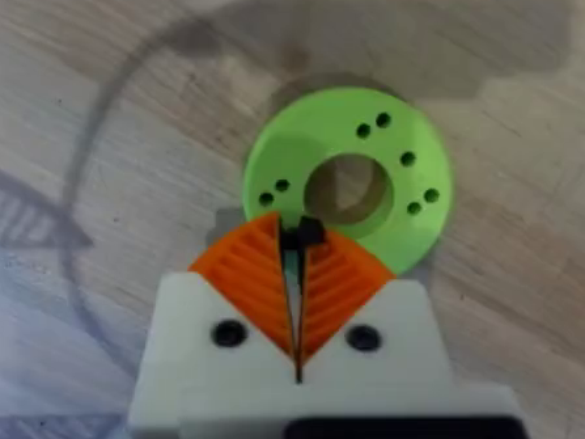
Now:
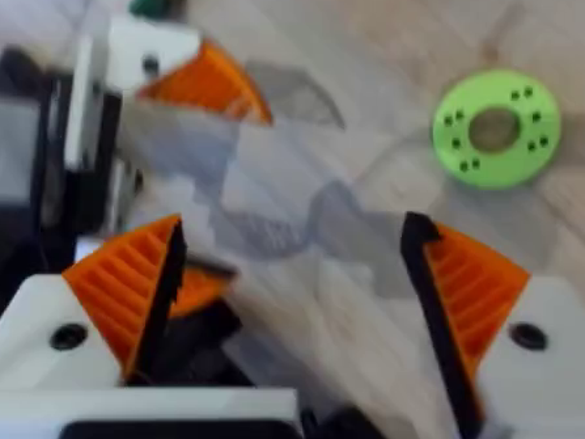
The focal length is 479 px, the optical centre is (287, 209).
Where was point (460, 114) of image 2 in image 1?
[284, 183]
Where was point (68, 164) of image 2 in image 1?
out of view
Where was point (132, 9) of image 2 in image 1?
out of view
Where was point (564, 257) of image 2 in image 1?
[490, 344]
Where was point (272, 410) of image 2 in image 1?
on the gripper
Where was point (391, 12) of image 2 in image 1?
[102, 19]
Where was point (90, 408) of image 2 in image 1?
on the gripper
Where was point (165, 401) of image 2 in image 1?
on the gripper
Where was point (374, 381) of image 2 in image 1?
out of view
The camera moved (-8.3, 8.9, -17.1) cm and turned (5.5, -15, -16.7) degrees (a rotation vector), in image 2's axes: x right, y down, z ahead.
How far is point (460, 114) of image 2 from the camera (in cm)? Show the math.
In image 1: (284, 183)
Lens distortion: small
With the camera's turn undone = (284, 183) rotated by (-5.5, 15, 16.7) degrees = (412, 247)
Shift in y = 247 - 114 = 133 px
Pixels from centre = 247 - 209 = 38 px
Depth = (focal length * move down - pixels from centre * move ahead) / shift = (479 * 8.9 - 38 * (-17.1)) / 133 = (4263.1 - (-649.8)) / 133 = 4912.9 / 133 = 36.9 cm
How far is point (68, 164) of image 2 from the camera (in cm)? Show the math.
In image 1: out of view, so can't triangulate
Depth by eye ≈ 26.5 cm
